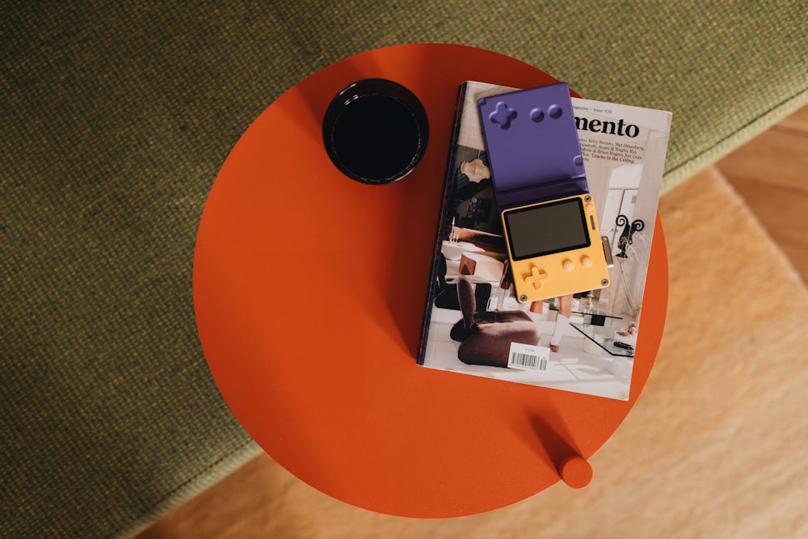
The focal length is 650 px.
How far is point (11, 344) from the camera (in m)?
0.770
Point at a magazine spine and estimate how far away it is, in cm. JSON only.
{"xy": [442, 221], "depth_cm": 53.8}
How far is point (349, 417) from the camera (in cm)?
57.2
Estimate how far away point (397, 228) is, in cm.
57.3
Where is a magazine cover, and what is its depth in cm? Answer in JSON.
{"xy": [483, 271], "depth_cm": 53.4}
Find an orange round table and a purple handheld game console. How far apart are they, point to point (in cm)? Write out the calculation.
Orange round table: at (364, 309), depth ~ 57.2 cm
Purple handheld game console: at (543, 192), depth ~ 52.5 cm
Gap across the image ~ 17.7 cm
Depth gap = 57.2 - 52.5 = 4.7 cm
Straight-line distance = sqrt(gap across the image**2 + depth gap**2) = sqrt(17.7**2 + 4.7**2) = 18.3 cm
